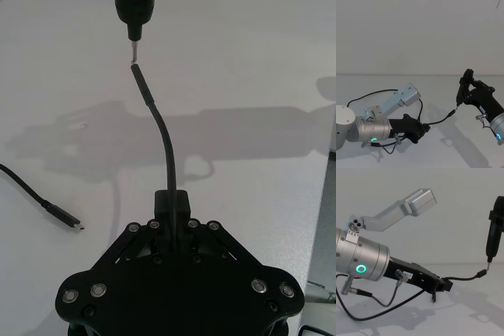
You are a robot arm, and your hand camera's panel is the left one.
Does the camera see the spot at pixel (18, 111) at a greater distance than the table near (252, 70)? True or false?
false
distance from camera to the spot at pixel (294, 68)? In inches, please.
About 14.4 in.
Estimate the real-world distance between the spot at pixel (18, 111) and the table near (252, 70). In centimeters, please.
Roughly 28.8 cm.
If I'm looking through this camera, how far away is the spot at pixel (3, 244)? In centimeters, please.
Approximately 21.3 cm.
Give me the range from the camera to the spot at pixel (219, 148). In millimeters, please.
About 285 mm.
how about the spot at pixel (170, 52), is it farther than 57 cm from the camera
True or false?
false
